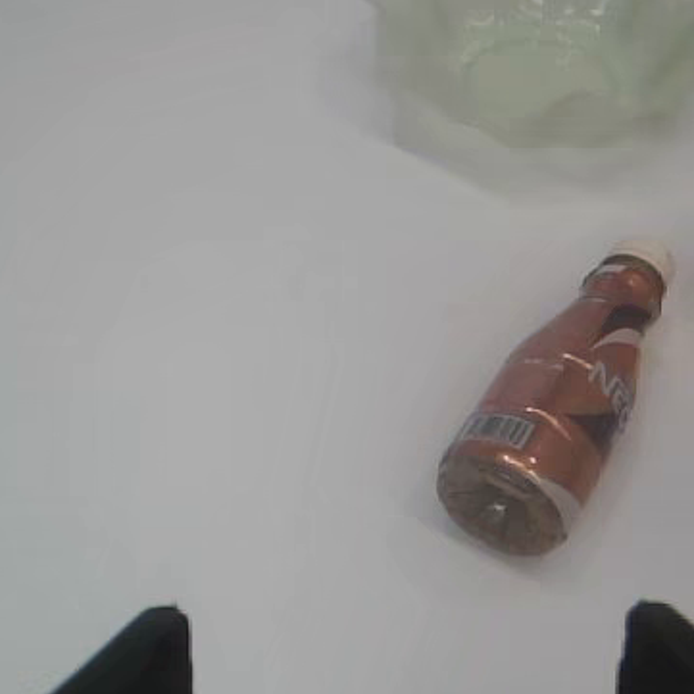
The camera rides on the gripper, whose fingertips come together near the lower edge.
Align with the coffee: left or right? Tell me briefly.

Right, as far as I can tell.

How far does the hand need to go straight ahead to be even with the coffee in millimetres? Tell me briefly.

Estimated 238 millimetres.

